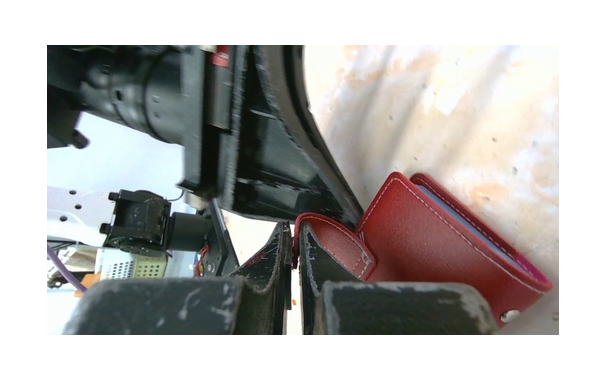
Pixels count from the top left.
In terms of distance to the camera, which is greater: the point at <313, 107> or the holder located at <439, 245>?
The point at <313, 107>
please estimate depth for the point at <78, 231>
0.325 metres
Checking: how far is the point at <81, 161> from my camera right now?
0.583 metres
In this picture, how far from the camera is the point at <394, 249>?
0.126 metres
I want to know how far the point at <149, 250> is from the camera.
0.379 metres
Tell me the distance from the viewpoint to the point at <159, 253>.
0.393 metres
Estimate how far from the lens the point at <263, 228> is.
0.294 metres
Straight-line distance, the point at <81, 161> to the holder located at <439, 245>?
0.738 metres
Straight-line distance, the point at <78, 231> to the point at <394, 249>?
0.384 metres
